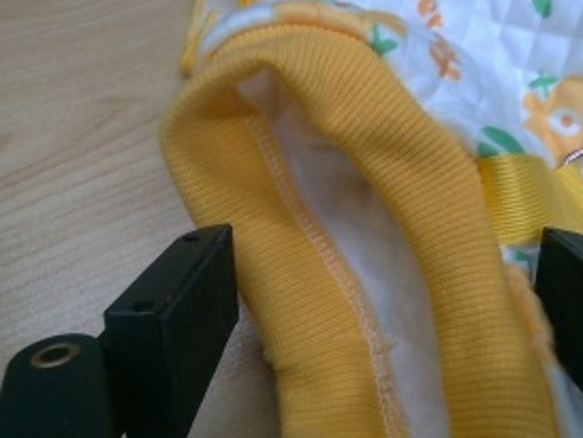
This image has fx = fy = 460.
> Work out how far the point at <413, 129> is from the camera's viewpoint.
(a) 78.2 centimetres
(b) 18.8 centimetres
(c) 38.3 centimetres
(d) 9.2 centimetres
(d)
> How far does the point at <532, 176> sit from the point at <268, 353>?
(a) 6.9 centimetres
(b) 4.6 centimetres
(a)
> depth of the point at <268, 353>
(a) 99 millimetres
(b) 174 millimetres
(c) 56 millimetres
(a)
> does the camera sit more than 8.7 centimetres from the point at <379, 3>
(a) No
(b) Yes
(b)
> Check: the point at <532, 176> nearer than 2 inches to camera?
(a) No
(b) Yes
(a)
